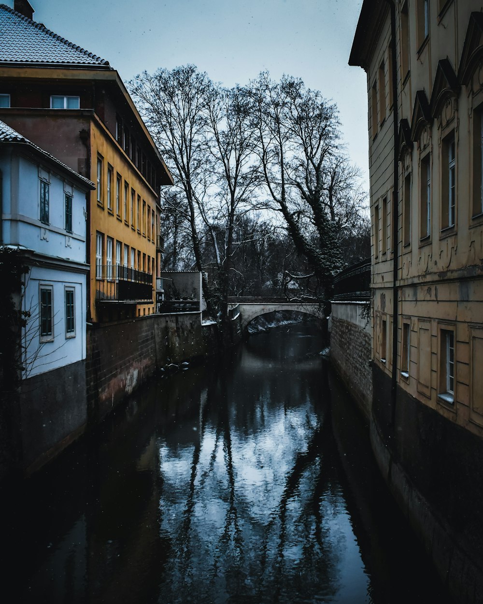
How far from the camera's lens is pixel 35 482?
11195mm

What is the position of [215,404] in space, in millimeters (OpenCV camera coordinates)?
(-1007, 3982, 21203)

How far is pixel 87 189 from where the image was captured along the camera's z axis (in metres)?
15.7

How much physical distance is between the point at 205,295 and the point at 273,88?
1356 cm

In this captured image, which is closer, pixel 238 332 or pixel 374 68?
pixel 374 68

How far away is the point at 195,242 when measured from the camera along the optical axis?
33438mm

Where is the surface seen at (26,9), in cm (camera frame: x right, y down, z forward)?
(-868, -1183, 2200)

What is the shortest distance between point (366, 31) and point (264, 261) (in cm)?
4583

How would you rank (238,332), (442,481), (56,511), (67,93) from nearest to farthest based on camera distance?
(442,481) < (56,511) < (67,93) < (238,332)

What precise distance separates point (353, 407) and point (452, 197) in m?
13.2

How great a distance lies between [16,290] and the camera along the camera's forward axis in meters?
10.9

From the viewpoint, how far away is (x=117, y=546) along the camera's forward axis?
8953mm

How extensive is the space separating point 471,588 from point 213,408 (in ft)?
49.2

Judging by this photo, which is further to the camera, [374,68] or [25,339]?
[374,68]

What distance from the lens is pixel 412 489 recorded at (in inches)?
343

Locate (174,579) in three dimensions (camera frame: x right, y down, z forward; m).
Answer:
(-0.97, 4.02, 7.89)

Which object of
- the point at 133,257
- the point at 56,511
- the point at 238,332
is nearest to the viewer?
the point at 56,511

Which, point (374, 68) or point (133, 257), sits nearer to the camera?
point (374, 68)

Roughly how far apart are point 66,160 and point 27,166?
185 inches

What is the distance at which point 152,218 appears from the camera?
2986 cm

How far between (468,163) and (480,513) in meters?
3.93

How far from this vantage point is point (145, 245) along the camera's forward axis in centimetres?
2730

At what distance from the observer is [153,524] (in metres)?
9.80
